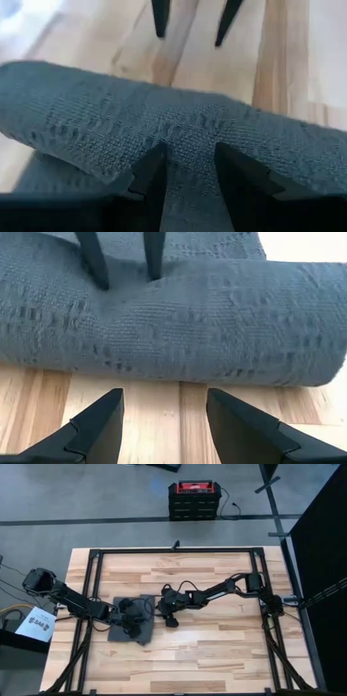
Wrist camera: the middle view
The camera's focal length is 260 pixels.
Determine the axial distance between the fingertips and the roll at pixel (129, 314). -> Around 3.6 cm.
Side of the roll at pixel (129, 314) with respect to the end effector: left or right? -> Left.
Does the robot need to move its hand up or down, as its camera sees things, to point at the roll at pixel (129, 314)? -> Up.
